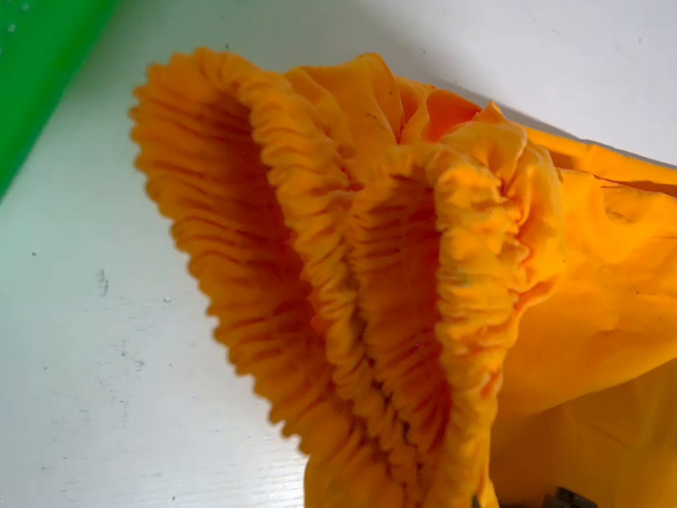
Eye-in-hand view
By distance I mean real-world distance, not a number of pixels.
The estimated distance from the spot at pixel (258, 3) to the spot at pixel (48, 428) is 0.238 metres.
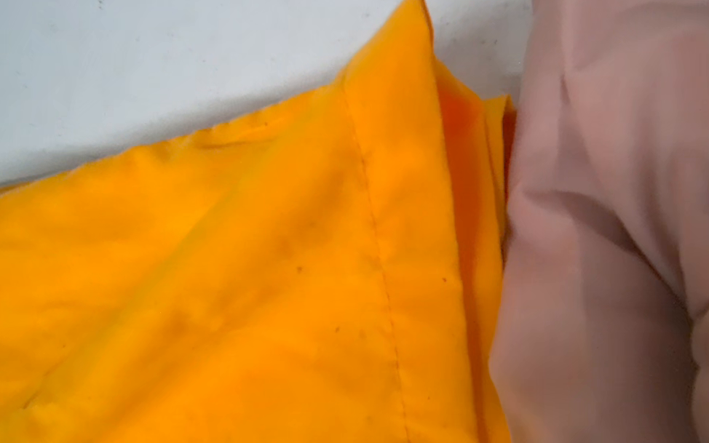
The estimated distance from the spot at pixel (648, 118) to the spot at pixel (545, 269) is 0.043 metres.
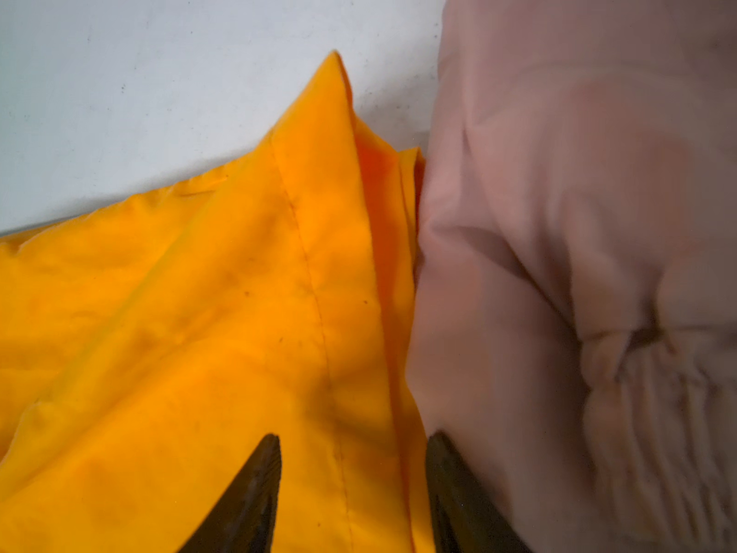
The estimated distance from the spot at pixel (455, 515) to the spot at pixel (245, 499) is 0.047 metres.
